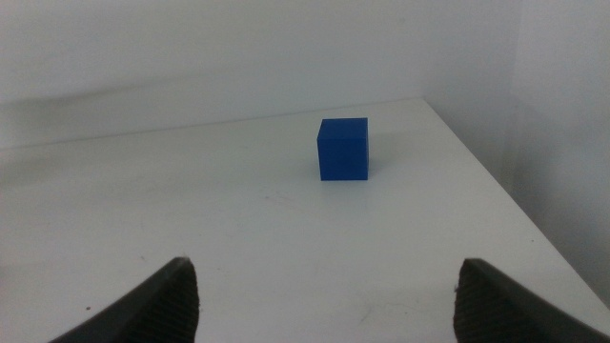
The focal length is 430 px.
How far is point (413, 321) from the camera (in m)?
0.29
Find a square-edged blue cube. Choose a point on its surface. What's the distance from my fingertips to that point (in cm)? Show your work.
Where the fingertips would meet: pixel (325, 289), depth ≈ 11.9 cm
Square-edged blue cube: pixel (343, 149), depth ≈ 43.1 cm
Ahead = object depth - fingertip depth = 43.1 - 11.9 = 31.2 cm
Right of the fingertips ≈ 3.8 cm
Down from the fingertips ≈ -5.7 cm
Total distance = √(ahead² + right² + down²) = √(31.2² + 3.8² + (-5.7)²) = 31.9 cm
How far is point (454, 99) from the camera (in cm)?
64.5
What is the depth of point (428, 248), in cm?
34.6
